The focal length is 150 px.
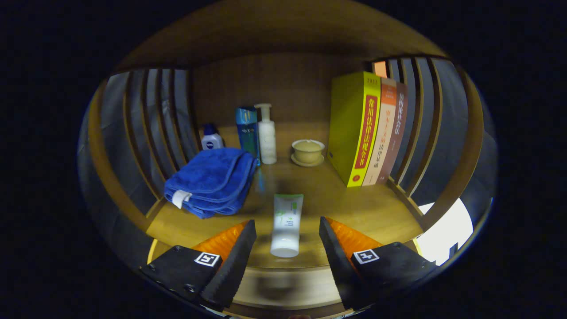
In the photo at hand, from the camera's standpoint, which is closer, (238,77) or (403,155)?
(403,155)

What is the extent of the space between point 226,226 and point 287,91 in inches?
15.54

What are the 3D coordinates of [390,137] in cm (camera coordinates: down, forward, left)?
(-6.8, 24.2, -21.4)

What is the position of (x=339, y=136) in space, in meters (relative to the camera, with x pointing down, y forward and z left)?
(-0.085, 0.346, -0.130)

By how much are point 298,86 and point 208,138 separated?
0.308 m

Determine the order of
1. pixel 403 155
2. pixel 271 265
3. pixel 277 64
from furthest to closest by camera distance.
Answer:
1. pixel 277 64
2. pixel 403 155
3. pixel 271 265

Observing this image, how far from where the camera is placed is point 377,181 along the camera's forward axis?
0.307m

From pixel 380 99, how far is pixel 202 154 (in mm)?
411

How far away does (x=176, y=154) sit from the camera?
0.304 metres

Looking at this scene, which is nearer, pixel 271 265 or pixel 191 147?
pixel 271 265

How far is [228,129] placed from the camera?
1.340 feet

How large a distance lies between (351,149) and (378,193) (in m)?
0.135

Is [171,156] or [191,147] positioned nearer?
[171,156]

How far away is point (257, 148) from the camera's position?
38.5 centimetres

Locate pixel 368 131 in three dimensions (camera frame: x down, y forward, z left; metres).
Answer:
(-0.074, 0.239, -0.154)

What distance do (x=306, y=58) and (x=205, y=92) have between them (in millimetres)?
318

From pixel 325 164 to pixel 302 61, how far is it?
353mm

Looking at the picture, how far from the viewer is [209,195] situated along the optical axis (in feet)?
0.727

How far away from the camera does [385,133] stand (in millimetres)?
239

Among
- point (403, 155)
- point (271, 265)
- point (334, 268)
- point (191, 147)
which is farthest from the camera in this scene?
point (191, 147)

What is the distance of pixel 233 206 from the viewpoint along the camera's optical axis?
0.755ft

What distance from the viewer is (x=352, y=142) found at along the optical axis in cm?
27.5

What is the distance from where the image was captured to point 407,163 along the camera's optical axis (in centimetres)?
23.6
